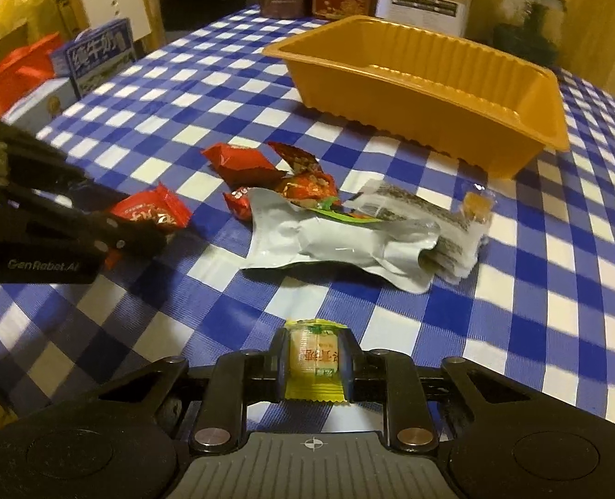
How far off is pixel column 152, row 94 from whoever took this picture?
357 mm.
How much farther from the viewer is pixel column 277, row 108 than pixel column 367, row 152?
46 mm.
I need the actual distance from pixel column 237, row 419 to pixel column 277, row 108, not the on-screen one.
317 mm.
How far does pixel column 237, row 419 lie from the point of view of this shot?
63 mm.
I'd like the distance from the camera to pixel column 529, row 310.
182 mm.
Measure the straight-line distance from pixel column 406, row 95 to pixel column 248, row 233.
163 mm.
How far off is pixel column 248, row 233 from whoever took this picture?
223 mm.
How far is pixel column 367, row 152 located from pixel column 529, row 310?
178 mm.
